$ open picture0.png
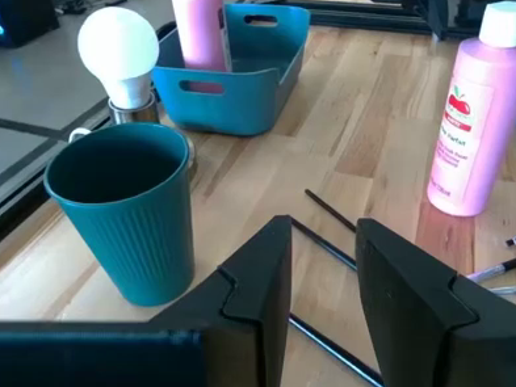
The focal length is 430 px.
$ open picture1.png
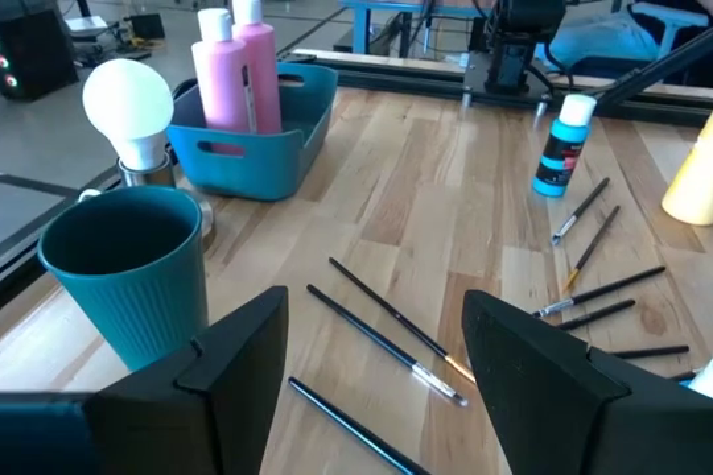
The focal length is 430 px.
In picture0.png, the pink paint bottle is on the right.
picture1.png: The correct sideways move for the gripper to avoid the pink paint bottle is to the right.
